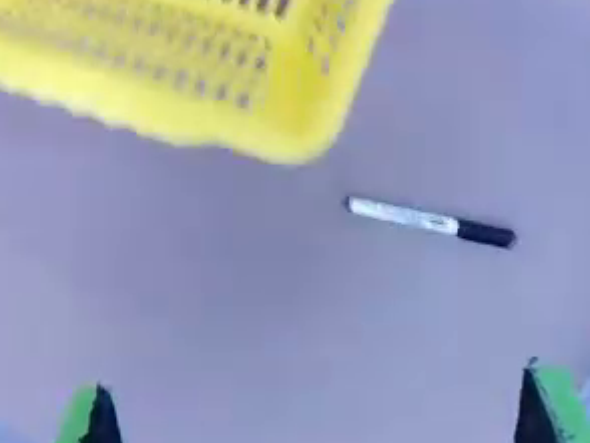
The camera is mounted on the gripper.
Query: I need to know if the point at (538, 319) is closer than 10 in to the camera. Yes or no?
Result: no
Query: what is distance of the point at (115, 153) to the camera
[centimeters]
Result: roughly 55.5 cm
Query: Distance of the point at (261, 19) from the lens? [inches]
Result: roughly 20.1 in
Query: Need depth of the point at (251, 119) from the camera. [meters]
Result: roughly 0.358 m
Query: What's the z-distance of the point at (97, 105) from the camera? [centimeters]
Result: roughly 34.8 cm
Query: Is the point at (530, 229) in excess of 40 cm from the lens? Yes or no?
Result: yes
